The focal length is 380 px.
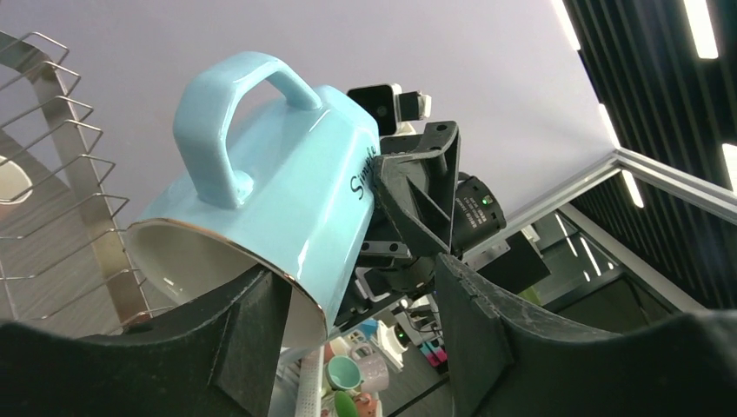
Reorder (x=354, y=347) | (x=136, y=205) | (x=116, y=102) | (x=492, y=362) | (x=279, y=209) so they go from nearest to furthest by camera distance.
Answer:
(x=492, y=362), (x=279, y=209), (x=116, y=102), (x=136, y=205), (x=354, y=347)

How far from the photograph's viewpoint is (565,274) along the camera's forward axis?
4314 mm

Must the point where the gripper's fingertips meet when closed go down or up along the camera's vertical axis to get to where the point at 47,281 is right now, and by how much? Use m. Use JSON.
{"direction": "down", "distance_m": 0.091}

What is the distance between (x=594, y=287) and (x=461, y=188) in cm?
451.3

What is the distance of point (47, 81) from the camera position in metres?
0.31

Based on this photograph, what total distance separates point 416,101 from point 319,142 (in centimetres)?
18.1

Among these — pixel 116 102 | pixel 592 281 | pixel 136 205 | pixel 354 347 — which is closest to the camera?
pixel 116 102

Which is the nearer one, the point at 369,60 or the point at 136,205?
the point at 369,60

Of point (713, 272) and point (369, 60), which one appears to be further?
point (713, 272)

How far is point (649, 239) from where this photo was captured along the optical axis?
11.687 ft

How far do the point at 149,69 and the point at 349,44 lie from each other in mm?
359

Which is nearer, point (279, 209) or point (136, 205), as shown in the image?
point (279, 209)

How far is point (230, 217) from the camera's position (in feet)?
0.39

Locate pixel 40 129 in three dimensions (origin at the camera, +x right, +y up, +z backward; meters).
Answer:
(-0.597, 0.148, -0.676)

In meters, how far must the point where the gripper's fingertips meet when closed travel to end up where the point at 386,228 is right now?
0.12

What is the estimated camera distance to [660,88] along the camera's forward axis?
2388 millimetres

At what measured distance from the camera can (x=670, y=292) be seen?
347.1cm

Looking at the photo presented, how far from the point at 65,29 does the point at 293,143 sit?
73.3cm

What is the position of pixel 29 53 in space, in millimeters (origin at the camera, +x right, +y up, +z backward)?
(-282, 131, -309)

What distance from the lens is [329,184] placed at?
0.473ft

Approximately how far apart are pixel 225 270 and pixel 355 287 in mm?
472

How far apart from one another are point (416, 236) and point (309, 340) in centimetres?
8.0

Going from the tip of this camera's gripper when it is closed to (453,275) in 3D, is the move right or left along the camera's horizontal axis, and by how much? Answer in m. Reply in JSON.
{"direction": "right", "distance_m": 0.028}

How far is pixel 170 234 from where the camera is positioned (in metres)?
0.15

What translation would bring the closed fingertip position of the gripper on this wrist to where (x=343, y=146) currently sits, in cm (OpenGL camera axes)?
(-0.8, 4.5, -0.8)

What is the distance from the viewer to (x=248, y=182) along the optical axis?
0.13m

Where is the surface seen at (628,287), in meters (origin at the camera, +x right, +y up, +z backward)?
(2.792, -0.827, -3.983)
